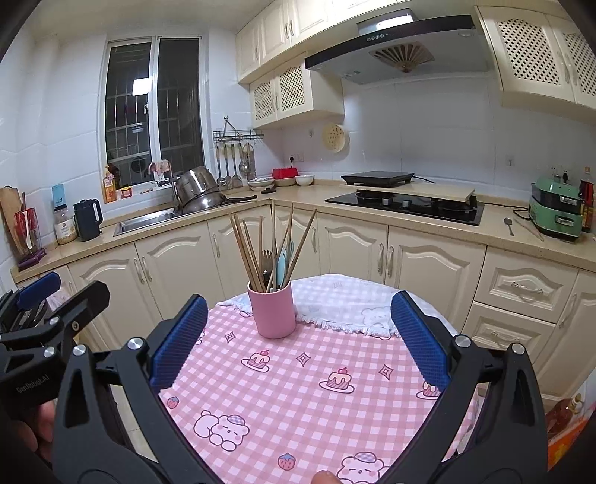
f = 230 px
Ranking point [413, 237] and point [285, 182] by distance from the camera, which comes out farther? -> point [285, 182]
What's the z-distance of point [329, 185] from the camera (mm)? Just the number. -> 1744
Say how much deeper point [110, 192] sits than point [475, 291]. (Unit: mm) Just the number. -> 588
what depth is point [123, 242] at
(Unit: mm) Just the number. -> 901
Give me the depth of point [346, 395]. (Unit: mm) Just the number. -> 273
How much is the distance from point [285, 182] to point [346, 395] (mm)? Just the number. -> 1780
